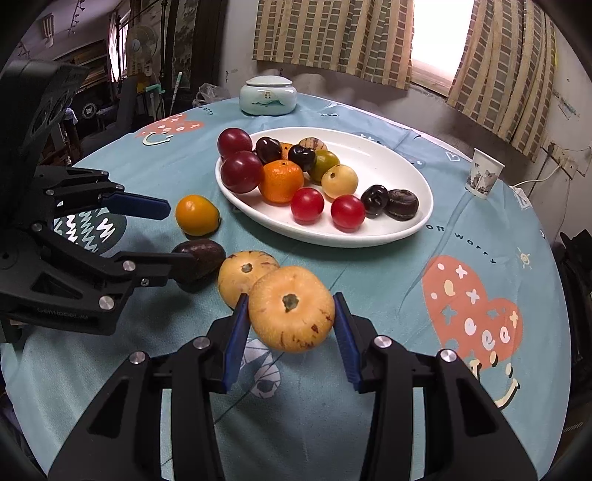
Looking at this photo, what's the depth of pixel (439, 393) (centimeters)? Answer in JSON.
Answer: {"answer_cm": 5.0}
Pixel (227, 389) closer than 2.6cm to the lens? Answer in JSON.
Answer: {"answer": false}
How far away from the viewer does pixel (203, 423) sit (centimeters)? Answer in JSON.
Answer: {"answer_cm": 4.0}
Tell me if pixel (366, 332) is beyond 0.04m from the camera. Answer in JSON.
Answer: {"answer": true}
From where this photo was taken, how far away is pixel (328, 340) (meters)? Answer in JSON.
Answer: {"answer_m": 0.145}
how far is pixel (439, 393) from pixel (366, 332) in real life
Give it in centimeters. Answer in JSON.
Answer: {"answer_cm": 4.0}
